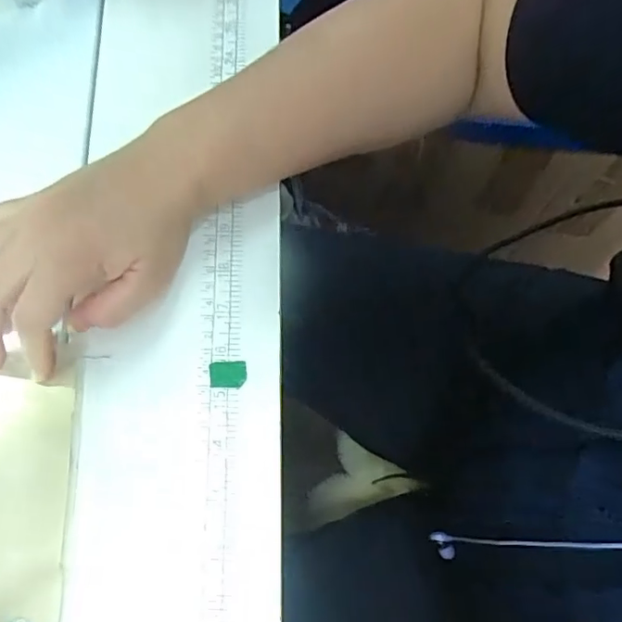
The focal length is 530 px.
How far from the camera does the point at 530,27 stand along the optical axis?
292 millimetres

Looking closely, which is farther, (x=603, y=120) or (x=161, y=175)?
(x=603, y=120)

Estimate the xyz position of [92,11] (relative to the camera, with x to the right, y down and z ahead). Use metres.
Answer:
(-0.151, -0.202, 0.374)

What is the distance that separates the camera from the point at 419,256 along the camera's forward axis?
1.646ft

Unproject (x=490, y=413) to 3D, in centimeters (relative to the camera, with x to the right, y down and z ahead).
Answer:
(12.0, 7.1, 36.7)

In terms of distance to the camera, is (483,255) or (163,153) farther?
(483,255)

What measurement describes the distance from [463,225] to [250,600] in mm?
536

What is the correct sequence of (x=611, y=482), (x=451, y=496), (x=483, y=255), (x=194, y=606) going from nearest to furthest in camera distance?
1. (x=194, y=606)
2. (x=611, y=482)
3. (x=451, y=496)
4. (x=483, y=255)

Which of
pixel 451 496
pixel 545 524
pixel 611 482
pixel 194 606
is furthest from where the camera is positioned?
pixel 451 496

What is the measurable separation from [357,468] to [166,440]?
1.098ft

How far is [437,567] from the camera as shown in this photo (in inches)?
15.52

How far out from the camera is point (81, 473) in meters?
0.250

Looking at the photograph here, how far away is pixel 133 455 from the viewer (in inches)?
10.09

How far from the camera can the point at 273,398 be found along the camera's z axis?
0.277m

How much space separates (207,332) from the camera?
11.39 inches

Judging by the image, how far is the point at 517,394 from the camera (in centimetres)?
29.6

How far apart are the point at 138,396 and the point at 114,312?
0.045 metres

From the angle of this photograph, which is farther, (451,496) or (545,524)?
(451,496)

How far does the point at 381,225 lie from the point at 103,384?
48.5 centimetres

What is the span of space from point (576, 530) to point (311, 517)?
0.330 m

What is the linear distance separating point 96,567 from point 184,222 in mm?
180

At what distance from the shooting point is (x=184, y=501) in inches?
9.88

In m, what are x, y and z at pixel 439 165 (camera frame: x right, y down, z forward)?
(0.134, -0.151, 0.608)
